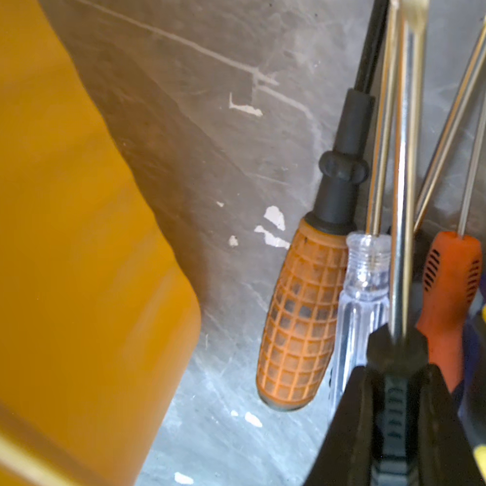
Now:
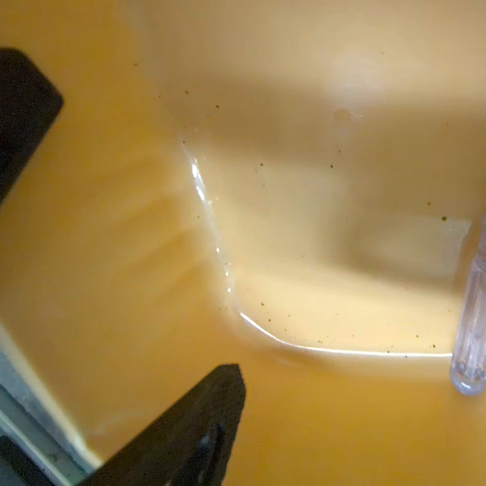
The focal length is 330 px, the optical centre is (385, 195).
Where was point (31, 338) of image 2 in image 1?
out of view
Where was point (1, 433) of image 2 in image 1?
out of view
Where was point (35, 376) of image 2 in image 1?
out of view
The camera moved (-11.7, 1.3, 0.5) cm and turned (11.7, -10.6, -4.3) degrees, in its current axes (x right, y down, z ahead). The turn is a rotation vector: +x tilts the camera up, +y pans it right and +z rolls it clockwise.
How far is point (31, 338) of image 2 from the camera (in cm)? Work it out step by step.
Match in image 1: out of view, so can't triangulate
Estimated depth ≈ 9.3 cm
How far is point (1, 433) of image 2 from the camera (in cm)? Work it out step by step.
Match in image 1: out of view, so can't triangulate
Estimated depth ≈ 27.0 cm
